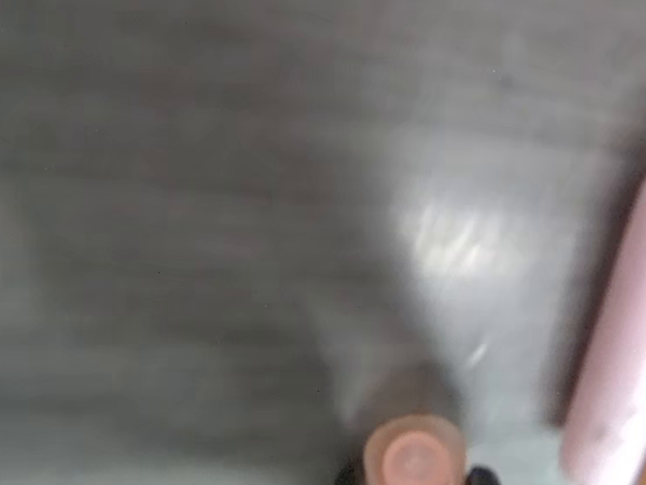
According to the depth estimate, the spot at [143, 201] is 6.4 cm from the camera.
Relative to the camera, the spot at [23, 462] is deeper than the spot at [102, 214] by 2.1 cm.
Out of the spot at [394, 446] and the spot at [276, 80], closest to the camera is the spot at [276, 80].
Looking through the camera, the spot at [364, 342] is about 8.2 cm away.
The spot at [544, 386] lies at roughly 9.6 cm from the camera.
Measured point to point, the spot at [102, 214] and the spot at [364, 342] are 3.7 cm apart.
